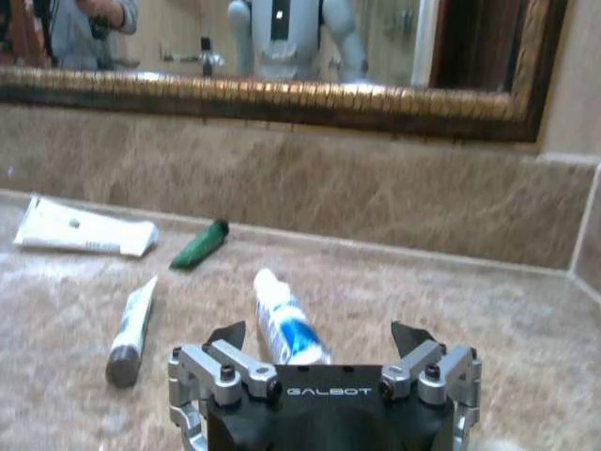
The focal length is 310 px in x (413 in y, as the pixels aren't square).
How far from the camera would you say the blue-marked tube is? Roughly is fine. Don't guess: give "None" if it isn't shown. Maybe 24 cm.
